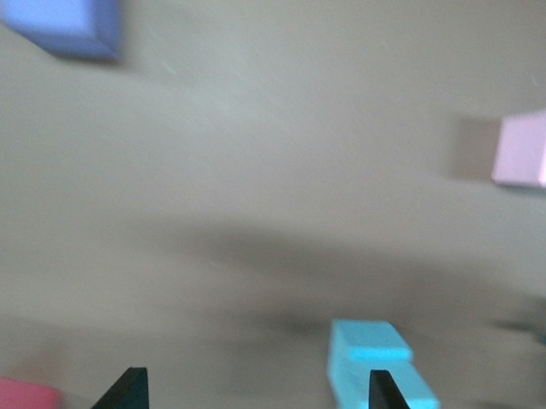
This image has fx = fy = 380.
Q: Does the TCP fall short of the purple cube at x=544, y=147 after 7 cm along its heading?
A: Yes.
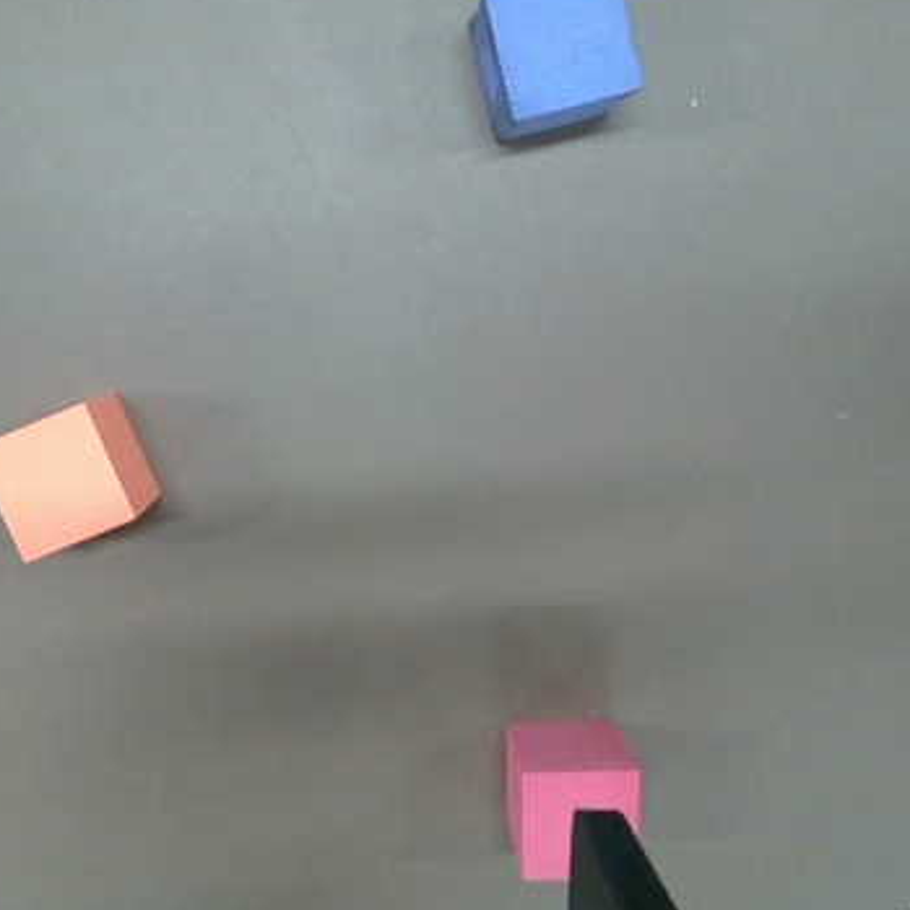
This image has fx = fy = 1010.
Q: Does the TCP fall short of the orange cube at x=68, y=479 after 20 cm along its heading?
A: Yes.
